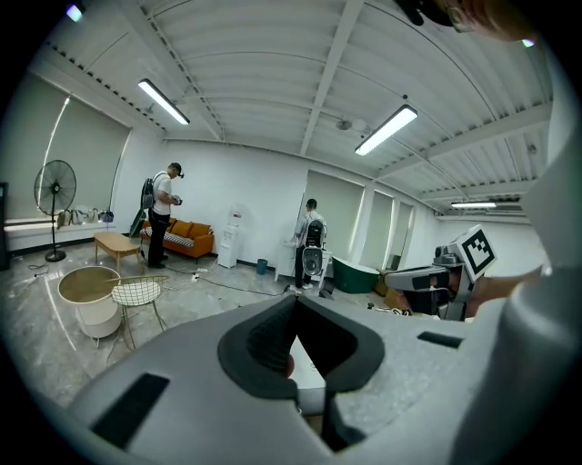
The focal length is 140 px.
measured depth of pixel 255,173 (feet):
9.4
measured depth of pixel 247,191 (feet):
9.5
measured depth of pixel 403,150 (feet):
6.0
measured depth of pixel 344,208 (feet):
10.7
